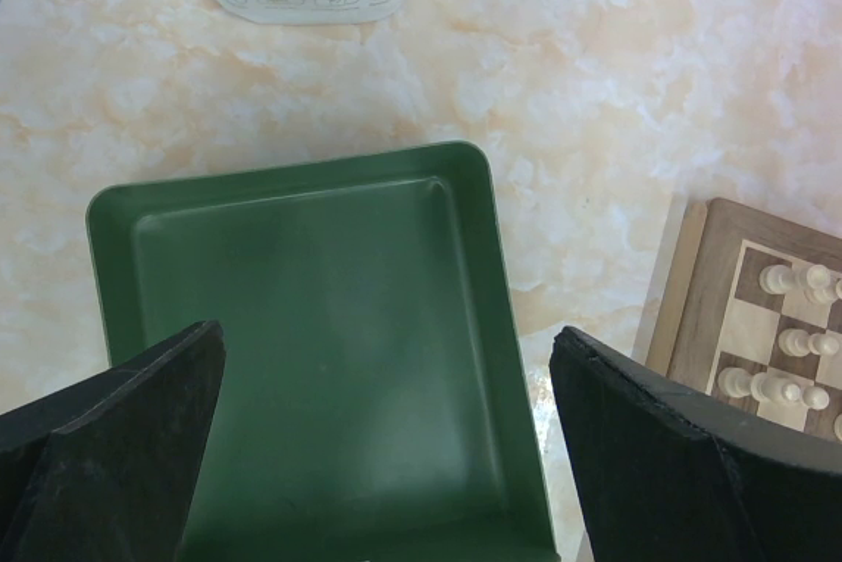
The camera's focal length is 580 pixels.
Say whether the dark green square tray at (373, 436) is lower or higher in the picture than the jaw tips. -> In the picture, the dark green square tray at (373, 436) appears lower than the jaw tips.
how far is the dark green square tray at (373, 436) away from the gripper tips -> 17.4cm away.
